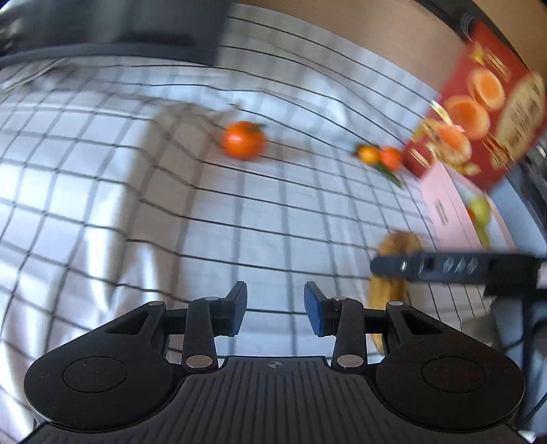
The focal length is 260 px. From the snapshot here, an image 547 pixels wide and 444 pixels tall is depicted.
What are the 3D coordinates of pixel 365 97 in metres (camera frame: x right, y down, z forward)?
(0.169, -0.234, 0.404)

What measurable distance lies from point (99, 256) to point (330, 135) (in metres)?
0.346

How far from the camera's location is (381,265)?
0.201 meters

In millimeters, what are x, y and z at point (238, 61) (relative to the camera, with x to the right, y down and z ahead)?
(-51, -240, 318)

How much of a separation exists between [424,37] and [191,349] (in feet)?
1.740

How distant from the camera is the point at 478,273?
13.4 cm

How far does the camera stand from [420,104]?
0.405m

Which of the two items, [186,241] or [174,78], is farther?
[174,78]

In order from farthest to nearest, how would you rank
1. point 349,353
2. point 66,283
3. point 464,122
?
1. point 464,122
2. point 66,283
3. point 349,353

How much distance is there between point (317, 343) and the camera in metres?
0.186

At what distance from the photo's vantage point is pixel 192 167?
25.2 centimetres

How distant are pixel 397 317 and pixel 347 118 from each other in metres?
0.356

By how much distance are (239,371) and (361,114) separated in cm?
42.1

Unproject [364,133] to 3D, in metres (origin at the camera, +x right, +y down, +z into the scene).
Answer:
(0.153, -0.156, 0.394)

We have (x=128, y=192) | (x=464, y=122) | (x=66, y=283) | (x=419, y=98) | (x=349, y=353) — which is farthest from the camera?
(x=419, y=98)

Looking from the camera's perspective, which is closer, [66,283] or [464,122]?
[66,283]

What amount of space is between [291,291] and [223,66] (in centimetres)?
32.2

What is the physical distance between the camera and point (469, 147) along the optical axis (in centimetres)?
35.3

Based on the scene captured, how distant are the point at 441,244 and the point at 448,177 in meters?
0.116

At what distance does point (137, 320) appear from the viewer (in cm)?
7.8

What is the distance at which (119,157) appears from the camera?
0.613 feet

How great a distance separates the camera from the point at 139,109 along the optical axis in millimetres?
218

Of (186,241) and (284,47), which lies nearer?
(186,241)
